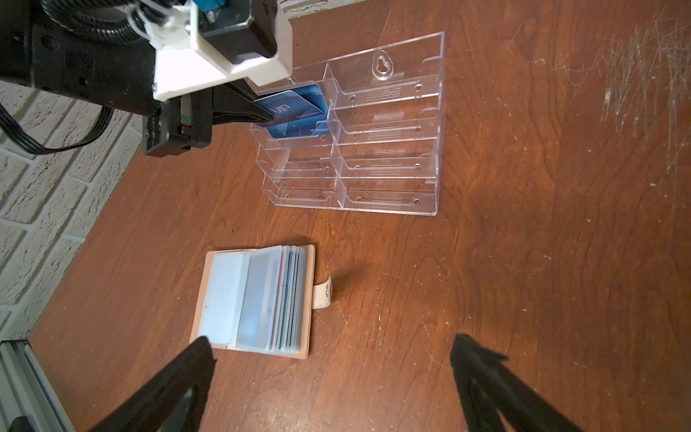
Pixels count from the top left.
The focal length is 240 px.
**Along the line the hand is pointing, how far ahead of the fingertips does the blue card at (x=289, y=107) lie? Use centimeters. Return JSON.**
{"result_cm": 20.1}

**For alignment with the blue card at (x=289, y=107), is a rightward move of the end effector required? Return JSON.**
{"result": false}

